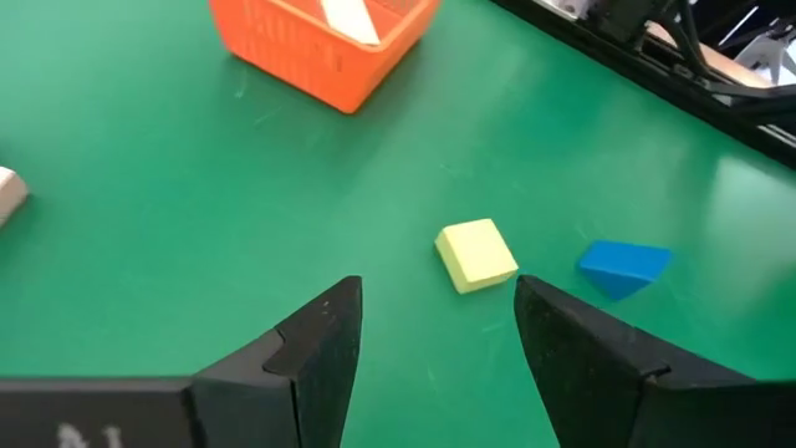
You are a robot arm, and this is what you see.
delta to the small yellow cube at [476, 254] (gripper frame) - Right by 2.6 centimetres, down by 2.4 centimetres and forward by 8.3 centimetres
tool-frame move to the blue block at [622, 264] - Right by 10.8 centimetres, down by 3.7 centimetres and forward by 9.9 centimetres
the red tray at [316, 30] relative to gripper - Left by 5.4 centimetres, up by 8.0 centimetres and forward by 12.9 centimetres
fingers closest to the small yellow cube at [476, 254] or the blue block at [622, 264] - The small yellow cube
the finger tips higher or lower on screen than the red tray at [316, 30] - Lower
